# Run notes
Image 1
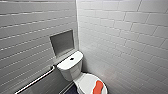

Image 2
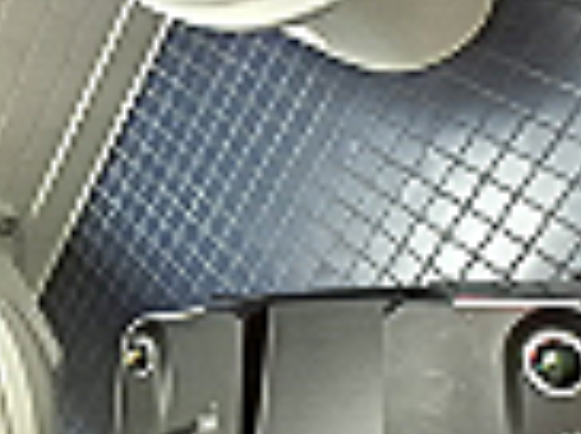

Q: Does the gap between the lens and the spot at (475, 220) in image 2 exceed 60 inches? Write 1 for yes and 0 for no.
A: 0
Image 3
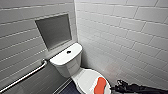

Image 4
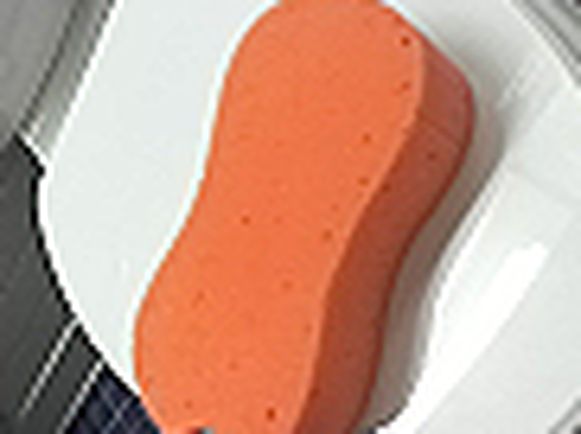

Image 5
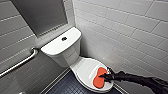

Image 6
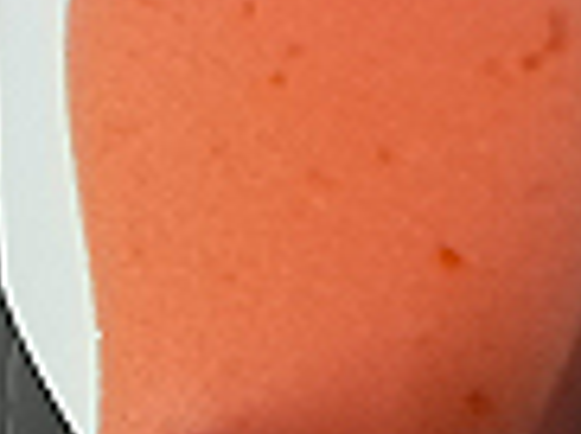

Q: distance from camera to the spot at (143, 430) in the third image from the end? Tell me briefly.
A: Close to 40.2 inches.
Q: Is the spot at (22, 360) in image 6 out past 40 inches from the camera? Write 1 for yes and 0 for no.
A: 0
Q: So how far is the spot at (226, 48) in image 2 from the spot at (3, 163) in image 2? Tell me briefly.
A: 20.6 inches or so.
